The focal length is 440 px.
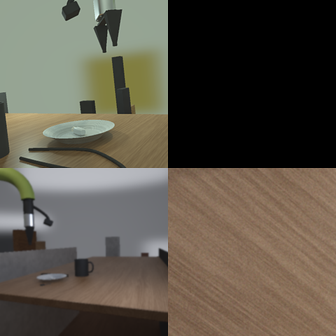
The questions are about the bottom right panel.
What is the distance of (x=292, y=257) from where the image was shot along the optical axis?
1.040 feet

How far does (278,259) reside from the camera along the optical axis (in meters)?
0.319

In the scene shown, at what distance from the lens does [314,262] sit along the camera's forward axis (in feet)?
1.036

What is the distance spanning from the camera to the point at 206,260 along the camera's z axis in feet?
1.078

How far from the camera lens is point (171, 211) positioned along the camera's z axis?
0.317m
